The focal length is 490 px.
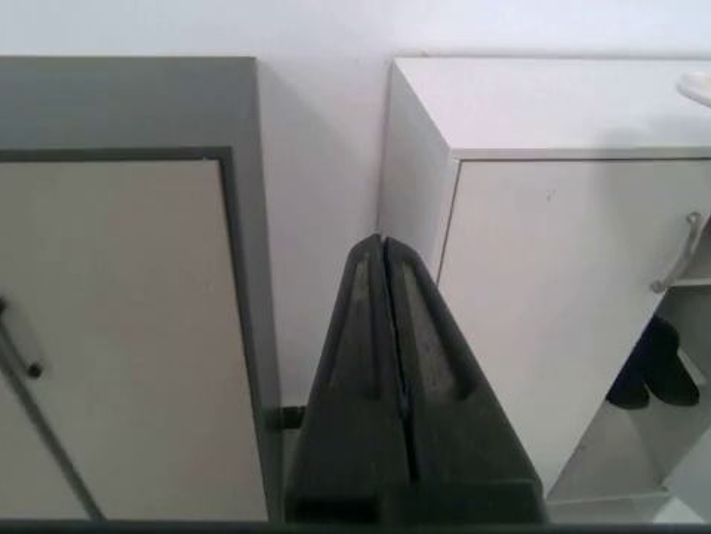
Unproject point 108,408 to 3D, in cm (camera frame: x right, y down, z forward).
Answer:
(-28.9, 16.6, 55.5)

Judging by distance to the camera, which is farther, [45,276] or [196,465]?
[196,465]

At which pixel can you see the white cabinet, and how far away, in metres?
[553,236], 0.474 metres

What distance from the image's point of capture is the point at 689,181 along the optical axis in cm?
45.5

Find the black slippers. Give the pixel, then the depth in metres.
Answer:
[655,364], 0.761 metres

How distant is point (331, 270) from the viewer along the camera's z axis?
81.3 centimetres

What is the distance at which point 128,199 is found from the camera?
40.7 cm

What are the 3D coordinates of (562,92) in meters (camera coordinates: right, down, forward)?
(0.226, -0.191, 0.537)

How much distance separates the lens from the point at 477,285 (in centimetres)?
50.0

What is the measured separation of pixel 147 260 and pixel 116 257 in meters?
0.03

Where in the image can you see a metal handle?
(683, 255)

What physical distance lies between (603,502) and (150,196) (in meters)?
0.93

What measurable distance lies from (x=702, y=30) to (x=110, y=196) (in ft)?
2.48

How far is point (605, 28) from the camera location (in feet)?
2.09

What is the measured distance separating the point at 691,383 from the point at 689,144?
0.45 metres

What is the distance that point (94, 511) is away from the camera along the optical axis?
672mm

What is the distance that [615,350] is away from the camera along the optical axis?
0.57 m

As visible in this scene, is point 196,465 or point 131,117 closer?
point 131,117

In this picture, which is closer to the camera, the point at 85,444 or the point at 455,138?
the point at 455,138

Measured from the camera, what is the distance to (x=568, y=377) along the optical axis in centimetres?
59.8
